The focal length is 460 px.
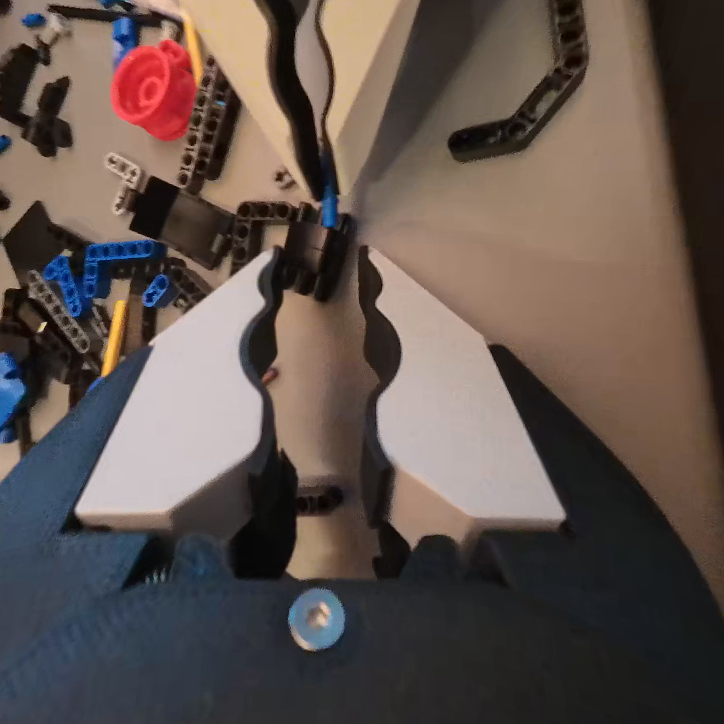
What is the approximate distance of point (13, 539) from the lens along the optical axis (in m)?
0.06

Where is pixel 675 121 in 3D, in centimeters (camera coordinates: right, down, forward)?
(8.0, -6.3, 11.8)

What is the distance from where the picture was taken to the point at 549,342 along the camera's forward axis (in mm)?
137

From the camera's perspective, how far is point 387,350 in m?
0.10

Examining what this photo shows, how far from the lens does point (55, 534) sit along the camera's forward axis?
0.201 feet

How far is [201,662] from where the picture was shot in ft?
0.16

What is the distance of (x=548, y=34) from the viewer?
131mm

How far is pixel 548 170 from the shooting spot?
0.439 ft

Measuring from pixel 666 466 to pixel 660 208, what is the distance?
0.222ft

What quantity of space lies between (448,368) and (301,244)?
0.08m

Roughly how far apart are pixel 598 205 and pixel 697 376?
0.05 meters

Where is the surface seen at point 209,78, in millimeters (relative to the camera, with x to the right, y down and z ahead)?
(-61, -115, 164)

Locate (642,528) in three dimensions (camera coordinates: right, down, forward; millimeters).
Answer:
(37, 21, 69)

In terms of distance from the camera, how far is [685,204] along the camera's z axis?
4.70 inches

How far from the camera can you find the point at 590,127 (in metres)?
0.13
